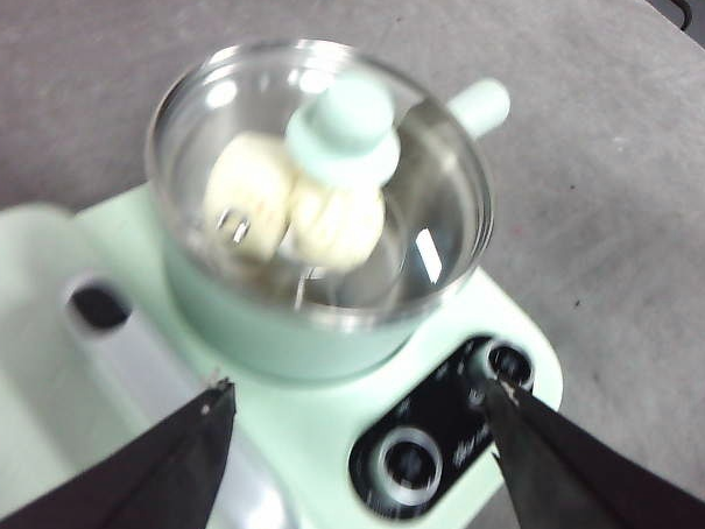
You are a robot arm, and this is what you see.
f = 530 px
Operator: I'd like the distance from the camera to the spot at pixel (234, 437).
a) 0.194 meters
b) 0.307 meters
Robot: a
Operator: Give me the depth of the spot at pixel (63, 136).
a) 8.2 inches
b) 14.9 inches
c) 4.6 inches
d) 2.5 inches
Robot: b
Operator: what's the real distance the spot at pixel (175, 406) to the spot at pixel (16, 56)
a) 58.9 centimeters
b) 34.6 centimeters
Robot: b
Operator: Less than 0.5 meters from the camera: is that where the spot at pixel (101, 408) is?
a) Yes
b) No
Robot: a
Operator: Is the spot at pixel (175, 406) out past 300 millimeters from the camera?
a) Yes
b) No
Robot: b
